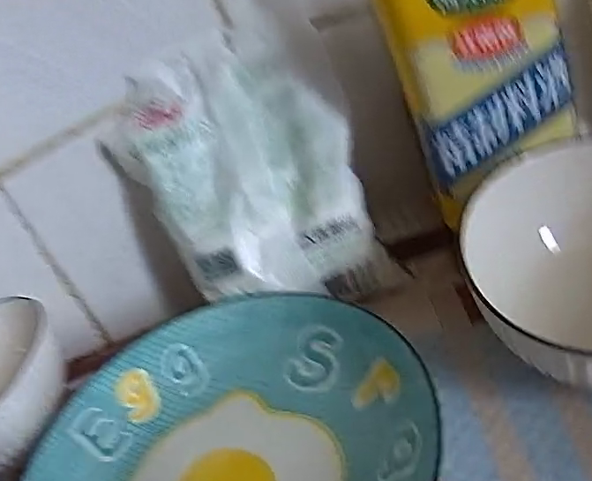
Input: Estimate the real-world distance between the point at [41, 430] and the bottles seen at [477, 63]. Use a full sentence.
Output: The distance from the point at [41, 430] to the bottles seen at [477, 63] is 27.9 cm.
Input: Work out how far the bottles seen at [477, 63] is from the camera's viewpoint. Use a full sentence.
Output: The depth at the bottles seen at [477, 63] is 25.9 cm.
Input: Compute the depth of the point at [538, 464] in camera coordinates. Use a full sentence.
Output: The camera sees the point at [538, 464] at a depth of 23.0 cm.
